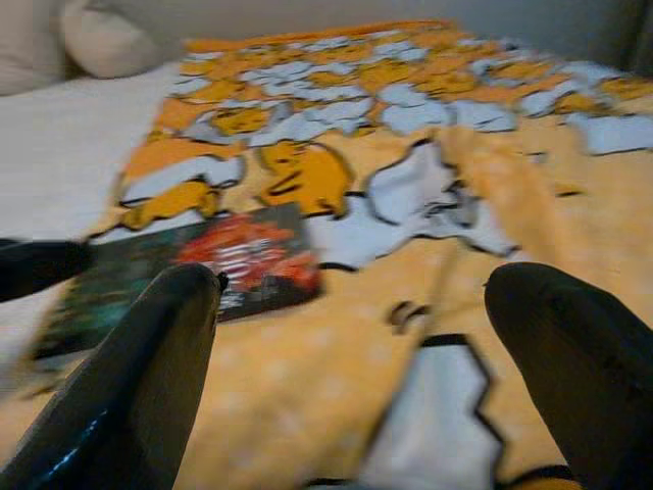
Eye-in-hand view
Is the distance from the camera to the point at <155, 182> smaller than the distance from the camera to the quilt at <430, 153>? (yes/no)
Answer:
No
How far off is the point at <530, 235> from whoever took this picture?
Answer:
About 28.5 cm
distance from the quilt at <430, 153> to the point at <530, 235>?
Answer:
About 14.0 cm
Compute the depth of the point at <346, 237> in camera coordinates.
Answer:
About 33.6 cm
